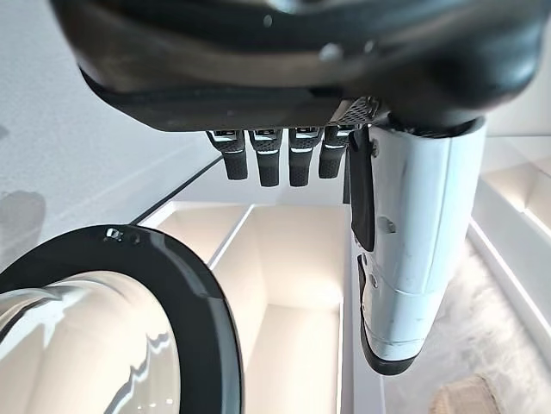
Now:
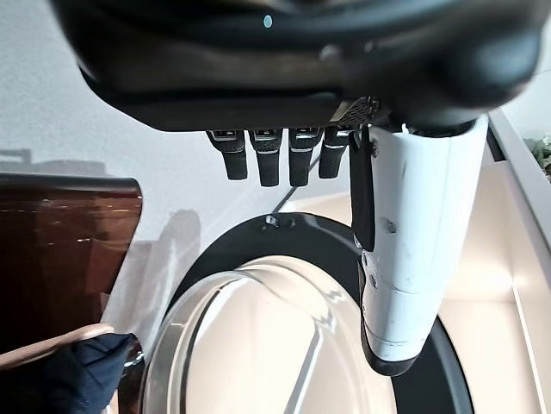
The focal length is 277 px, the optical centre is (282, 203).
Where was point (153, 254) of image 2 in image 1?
out of view
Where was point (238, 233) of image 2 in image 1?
[75, 239]
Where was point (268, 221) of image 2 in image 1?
[109, 234]
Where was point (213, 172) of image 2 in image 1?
[79, 153]
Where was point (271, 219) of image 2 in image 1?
[113, 232]
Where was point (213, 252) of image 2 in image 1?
[39, 255]
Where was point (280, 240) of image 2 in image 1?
[120, 255]
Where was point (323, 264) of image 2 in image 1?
[156, 288]
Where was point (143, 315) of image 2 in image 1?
out of view
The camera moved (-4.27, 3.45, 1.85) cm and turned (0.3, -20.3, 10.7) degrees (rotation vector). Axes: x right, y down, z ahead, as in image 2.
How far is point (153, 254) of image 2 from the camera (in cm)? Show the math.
In image 1: out of view, so can't triangulate
Depth by eye ≈ 53.0 cm
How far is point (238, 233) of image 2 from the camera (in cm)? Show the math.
In image 1: (75, 239)
Lens distortion: small
With the camera's turn undone = (75, 239) rotated by (-0.3, 20.3, -10.7) degrees = (208, 258)
Disparity in x = 208 - 238 = -30 px
Pixels from centre = 208 - 282 = -74 px
Depth = (focal length * move right - pixels from centre * move ahead) / disparity = (277 * (-4.27) - (-74) * 1.85) / (-30) = (-1182.79 - (-136.9)) / (-30) = -1045.89 / (-30) = 34.9 cm
